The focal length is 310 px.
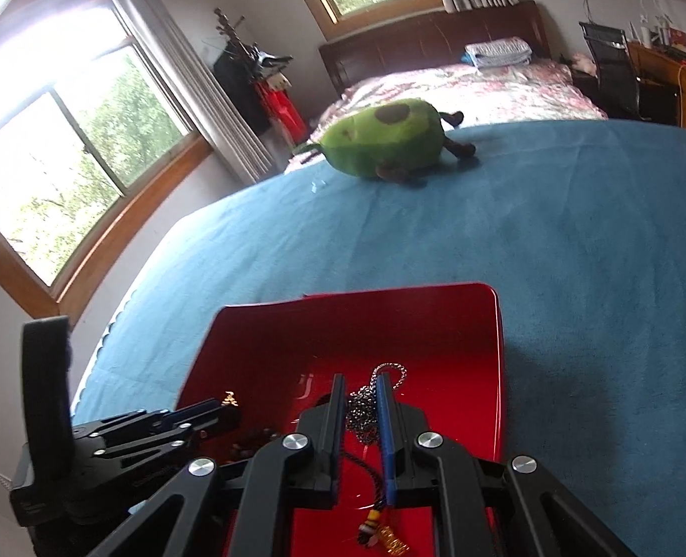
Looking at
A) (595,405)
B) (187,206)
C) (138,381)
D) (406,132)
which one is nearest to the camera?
(595,405)

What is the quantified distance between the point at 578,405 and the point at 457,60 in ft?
8.39

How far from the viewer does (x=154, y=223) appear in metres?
1.43

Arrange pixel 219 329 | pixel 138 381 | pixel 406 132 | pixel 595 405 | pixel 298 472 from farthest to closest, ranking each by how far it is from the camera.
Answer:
pixel 138 381
pixel 406 132
pixel 219 329
pixel 595 405
pixel 298 472

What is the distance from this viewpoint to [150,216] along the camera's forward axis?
1.41 metres

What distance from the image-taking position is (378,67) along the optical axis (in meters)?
2.08

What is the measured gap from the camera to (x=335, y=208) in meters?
0.44

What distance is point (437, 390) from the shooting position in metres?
0.21

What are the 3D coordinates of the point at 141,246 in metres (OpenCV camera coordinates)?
(-1.061, -0.191, 1.356)

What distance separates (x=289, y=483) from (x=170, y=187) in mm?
1871

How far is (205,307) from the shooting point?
435 mm

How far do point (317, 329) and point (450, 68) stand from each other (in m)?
2.22

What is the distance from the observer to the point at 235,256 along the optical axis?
1.636ft

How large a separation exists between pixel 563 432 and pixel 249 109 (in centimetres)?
239.5

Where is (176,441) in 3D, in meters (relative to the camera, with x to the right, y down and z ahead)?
(-0.095, 0.088, 0.135)

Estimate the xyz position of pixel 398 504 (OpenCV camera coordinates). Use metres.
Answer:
(0.013, 0.054, 0.058)

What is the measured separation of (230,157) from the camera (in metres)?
1.80

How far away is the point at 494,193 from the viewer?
12.54 inches

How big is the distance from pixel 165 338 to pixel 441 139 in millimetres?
522

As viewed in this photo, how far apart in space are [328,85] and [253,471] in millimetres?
2831

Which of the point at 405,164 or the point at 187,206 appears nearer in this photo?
the point at 405,164

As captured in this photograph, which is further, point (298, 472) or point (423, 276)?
point (423, 276)
